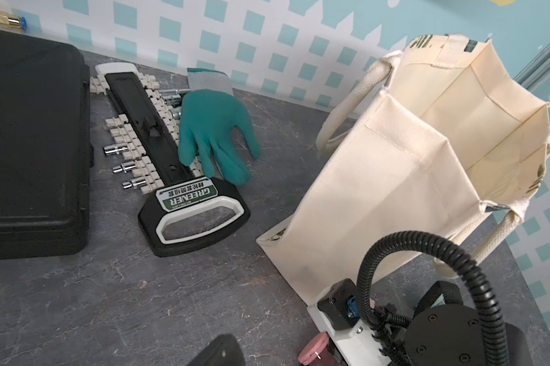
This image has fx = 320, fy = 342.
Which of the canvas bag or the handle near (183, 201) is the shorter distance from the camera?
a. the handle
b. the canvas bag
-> b
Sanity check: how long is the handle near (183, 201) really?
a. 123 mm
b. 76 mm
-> a
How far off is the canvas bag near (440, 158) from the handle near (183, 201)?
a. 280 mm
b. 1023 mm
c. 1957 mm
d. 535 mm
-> a
